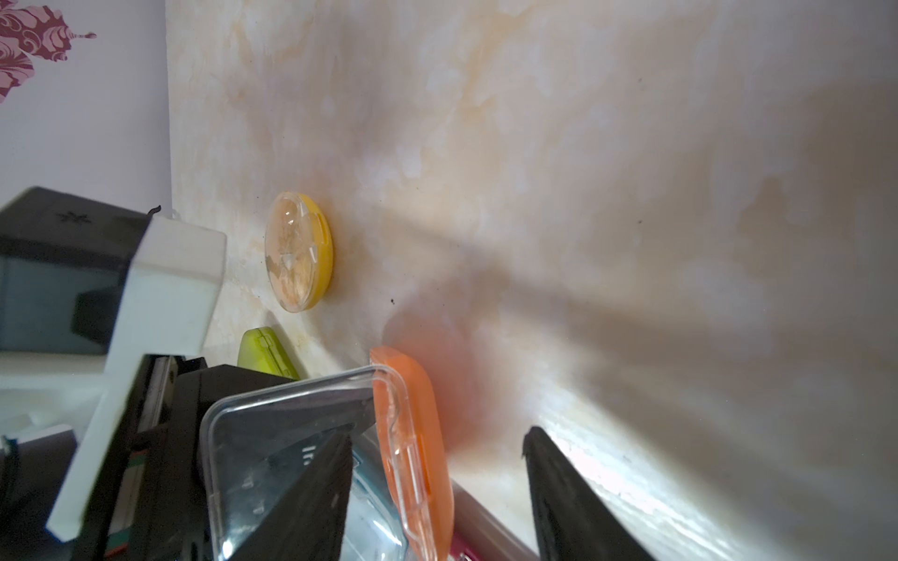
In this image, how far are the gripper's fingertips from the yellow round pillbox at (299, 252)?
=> 16 cm
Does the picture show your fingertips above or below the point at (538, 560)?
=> above
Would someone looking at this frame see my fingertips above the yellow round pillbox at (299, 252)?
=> no
